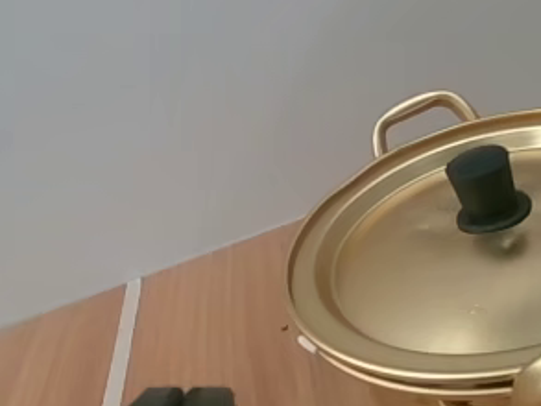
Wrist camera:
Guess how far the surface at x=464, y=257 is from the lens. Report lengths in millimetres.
I'd say 259 millimetres.
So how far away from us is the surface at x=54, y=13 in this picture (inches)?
Around 16.7 inches.
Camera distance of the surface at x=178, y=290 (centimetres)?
It's about 47.5 centimetres away.
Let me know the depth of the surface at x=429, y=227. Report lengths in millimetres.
Somewhere near 283 millimetres.
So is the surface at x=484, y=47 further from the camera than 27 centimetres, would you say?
yes
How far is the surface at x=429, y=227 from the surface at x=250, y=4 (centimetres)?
Around 20.7 centimetres.
